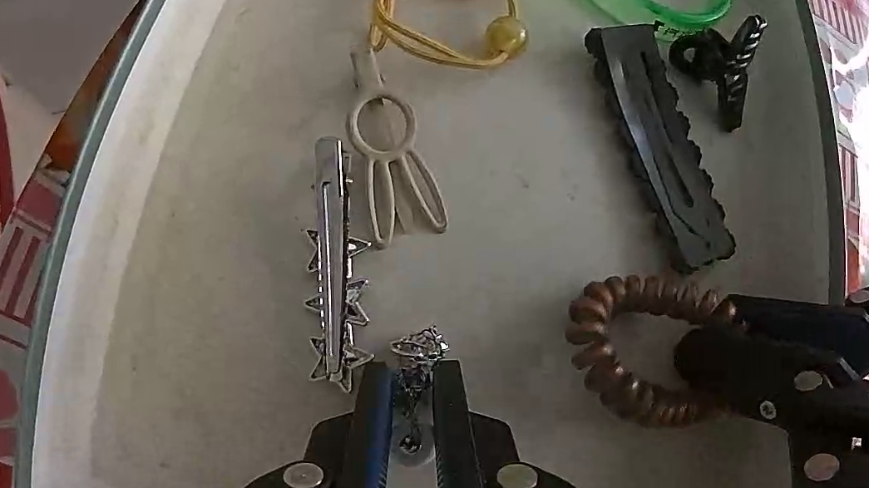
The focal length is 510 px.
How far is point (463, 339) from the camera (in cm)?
13.3
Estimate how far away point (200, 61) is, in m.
0.15
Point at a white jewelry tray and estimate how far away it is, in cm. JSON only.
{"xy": [170, 353], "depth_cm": 12.8}
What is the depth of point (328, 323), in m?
0.13
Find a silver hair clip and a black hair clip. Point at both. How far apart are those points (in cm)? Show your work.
Silver hair clip: pixel (337, 305), depth ≈ 13.0 cm
Black hair clip: pixel (702, 57), depth ≈ 14.8 cm
Offset across the image ≈ 14.3 cm
Depth offset = 14.8 - 13.0 = 1.8 cm
Total distance = sqrt(offset across the image^2 + depth offset^2) = sqrt(14.3^2 + 1.8^2) = 14.4 cm
